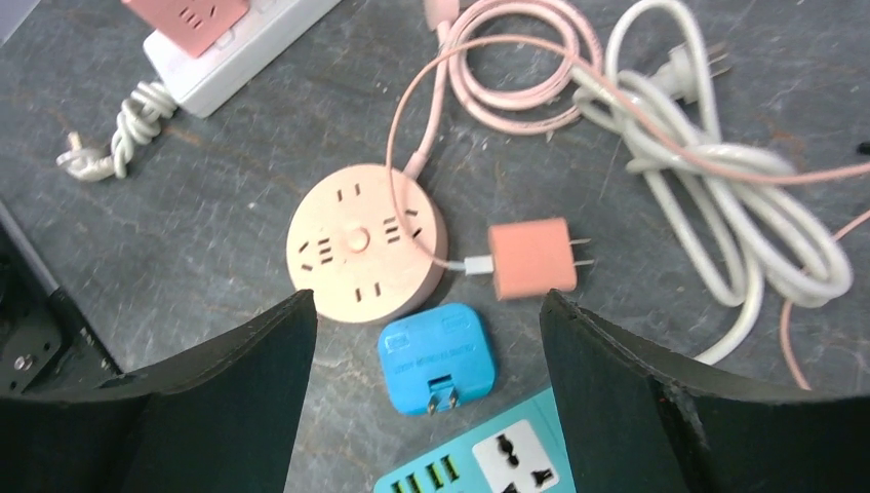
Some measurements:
Input: Does nudging the pink plug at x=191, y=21 on its right side, as the camera sees it, move it closer or farther, relative to the blue adapter?
Output: farther
Input: After mirroring the image horizontally, which of the two has the smaller x coordinate, the pink plug or the blue adapter?
Output: the blue adapter
Input: If y counts upward from the bottom of the image, does max(y of the blue adapter, y of the pink plug) equal the y of the blue adapter?
Output: no
Input: If detections are sorted by top-left-origin y in ascending order, which comes first, the blue adapter or the pink plug?
Output: the pink plug
